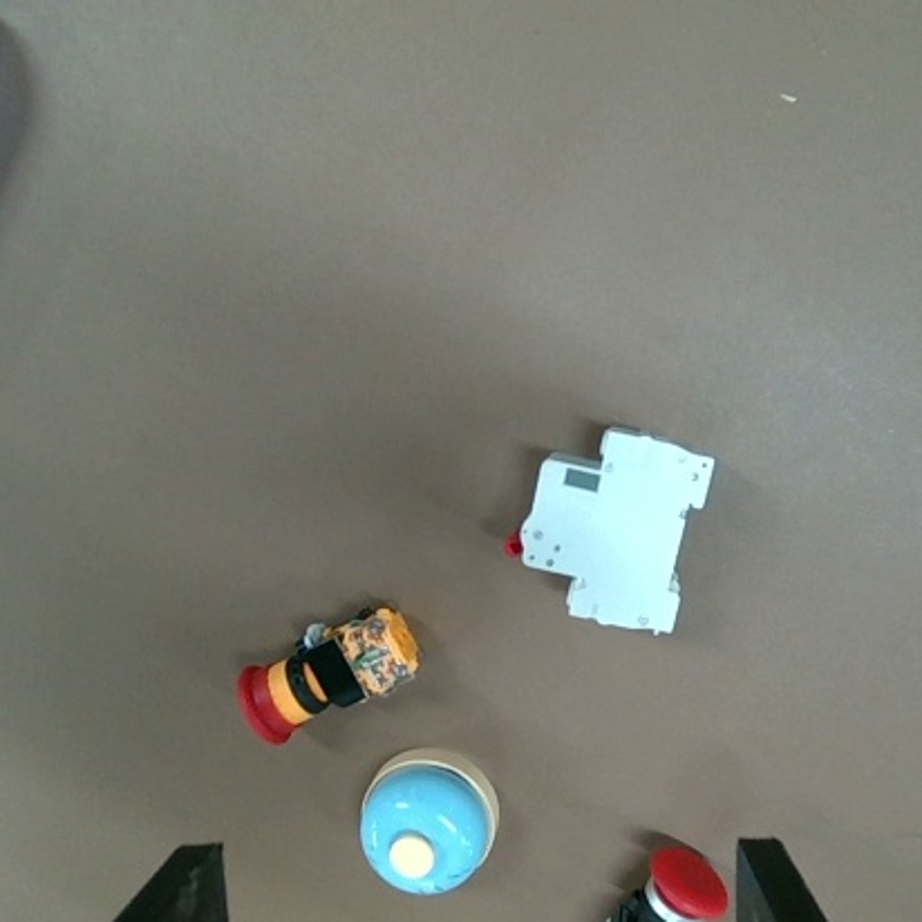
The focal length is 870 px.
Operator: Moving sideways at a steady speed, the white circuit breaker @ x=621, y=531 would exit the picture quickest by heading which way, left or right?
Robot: Right
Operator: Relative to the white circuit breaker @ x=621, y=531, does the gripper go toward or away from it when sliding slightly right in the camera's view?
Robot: Toward
